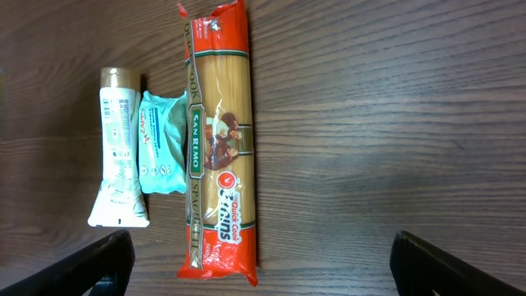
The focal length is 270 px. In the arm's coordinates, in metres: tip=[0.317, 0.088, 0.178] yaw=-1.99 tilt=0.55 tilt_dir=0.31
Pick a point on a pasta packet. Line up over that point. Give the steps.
Pasta packet: at (219, 167)
Going straight down, the gripper lands at: (332, 176)
Offset right in the picture ≈ -0.108 m
Offset up in the picture ≈ 0.008 m
Picture right, in the arm's axes = (cos(yaw), sin(yaw)) = (cos(-1.99), sin(-1.99)) = (-0.407, -0.913)
Picture up, in the arm's axes = (-sin(yaw), cos(yaw)) = (0.913, -0.407)
Move = offset right × picture right + offset up × picture up = -0.108 × (-0.407, -0.913) + 0.008 × (0.913, -0.407) = (0.051, 0.095) m
New position = tip + move = (0.317, 0.088) + (0.051, 0.095) = (0.368, 0.183) m
Length of the move = √(0.051² + 0.095²) = 0.108 m
Lined up already (within 0.02 m)? 0.108 ≥ 0.02, so no
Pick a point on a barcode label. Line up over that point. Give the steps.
Barcode label: at (104, 101)
Going straight down, the gripper lands at: (332, 176)
Offset right in the picture ≈ -0.276 m
Offset up in the picture ≈ 0.084 m
Picture right, in the arm's axes = (cos(yaw), sin(yaw)) = (cos(-1.99), sin(-1.99)) = (-0.407, -0.913)
Picture up, in the arm's axes = (-sin(yaw), cos(yaw)) = (0.913, -0.407)
Move = offset right × picture right + offset up × picture up = -0.276 × (-0.407, -0.913) + 0.084 × (0.913, -0.407) = (0.189, 0.218) m
New position = tip + move = (0.317, 0.088) + (0.189, 0.218) = (0.506, 0.306) m
Length of the move = √(0.189² + 0.218²) = 0.289 m
Lined up already (within 0.02 m)? 0.289 ≥ 0.02, so no
